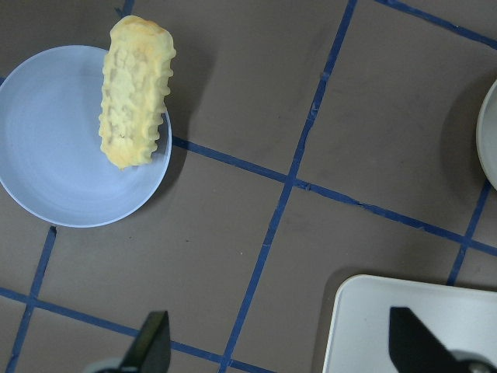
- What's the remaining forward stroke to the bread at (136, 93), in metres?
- around 0.211 metres
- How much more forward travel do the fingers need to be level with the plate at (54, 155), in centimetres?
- around 26.8 centimetres
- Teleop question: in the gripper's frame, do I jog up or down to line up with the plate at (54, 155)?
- up
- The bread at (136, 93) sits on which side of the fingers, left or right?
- left
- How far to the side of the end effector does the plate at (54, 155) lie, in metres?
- left by 0.241 metres
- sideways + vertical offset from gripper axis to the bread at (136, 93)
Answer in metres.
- left by 0.125 metres; up by 0.127 metres
